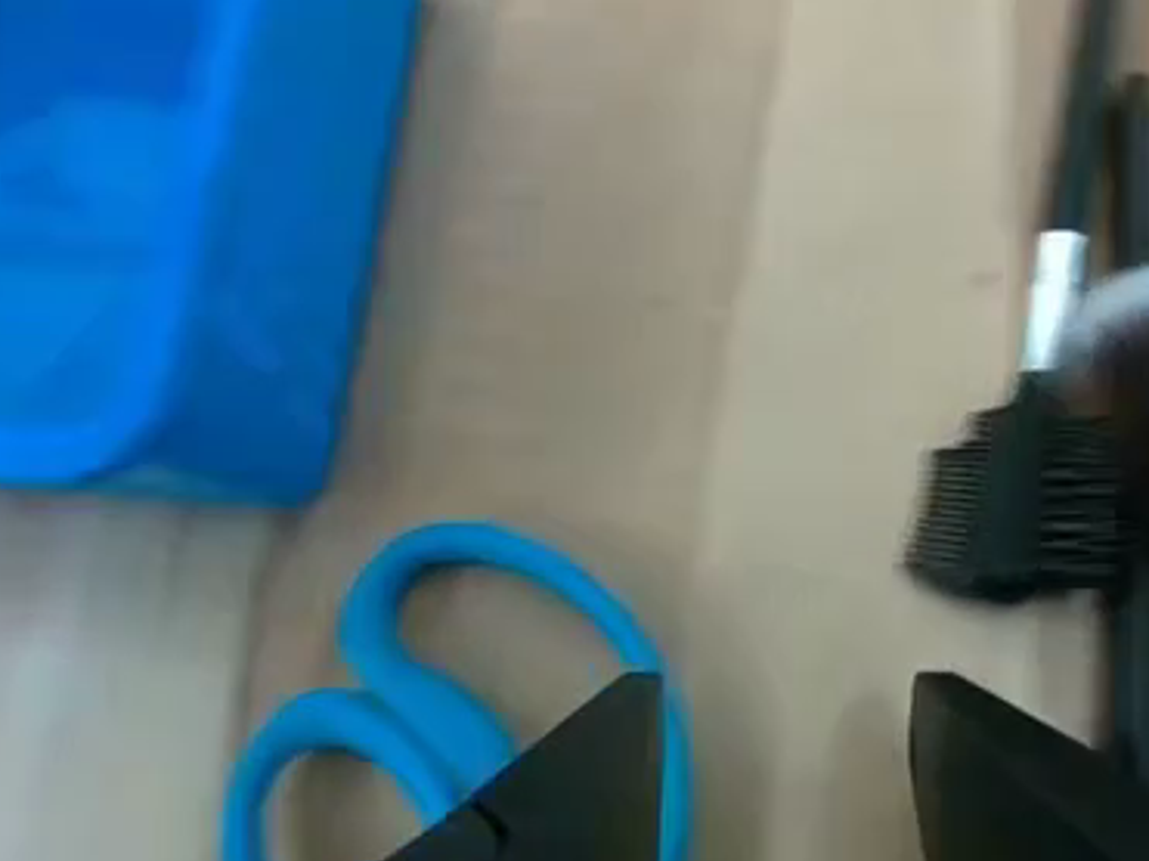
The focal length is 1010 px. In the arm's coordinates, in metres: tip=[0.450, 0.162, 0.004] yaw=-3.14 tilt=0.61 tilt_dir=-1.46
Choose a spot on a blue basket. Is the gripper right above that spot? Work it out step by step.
Blue basket: at (51, 159)
Spot straight below the gripper: (794, 721)
Error right in the picture ~ -0.108 m
Error up in the picture ~ 0.082 m
Picture right, in the arm's axes = (cos(yaw), sin(yaw)) = (cos(-3.14), sin(-3.14)) = (-1.000, -0.002)
Picture up, in the arm's axes = (-sin(yaw), cos(yaw)) = (0.002, -1.000)
Move = error right * picture right + error up * picture up = -0.108 * (-1.000, -0.002) + 0.082 * (0.002, -1.000) = (0.108, -0.082) m
Goal = tip + move = (0.450, 0.162) + (0.108, -0.082) = (0.558, 0.080) m
Length of the move = sqrt(0.108**2 + (-0.082)**2) = 0.136 m
Lined up (within 0.02 m)? 0.136 >= 0.02, so no
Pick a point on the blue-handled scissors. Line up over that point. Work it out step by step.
Blue-handled scissors: at (416, 726)
Spot straight below the gripper: (794, 721)
Error right in the picture ~ -0.046 m
Error up in the picture ~ -0.001 m
Picture right, in the arm's axes = (cos(yaw), sin(yaw)) = (cos(-3.14), sin(-3.14)) = (-1.000, -0.002)
Picture up, in the arm's axes = (-sin(yaw), cos(yaw)) = (0.002, -1.000)
Move = error right * picture right + error up * picture up = -0.046 * (-1.000, -0.002) + (-0.001) * (0.002, -1.000) = (0.046, 0.001) m
Goal = tip + move = (0.450, 0.162) + (0.046, 0.001) = (0.496, 0.163) m
Length of the move = sqrt(0.046**2 + 0.001**2) = 0.046 m
Lined up already (within 0.02 m)? 0.046 >= 0.02, so no
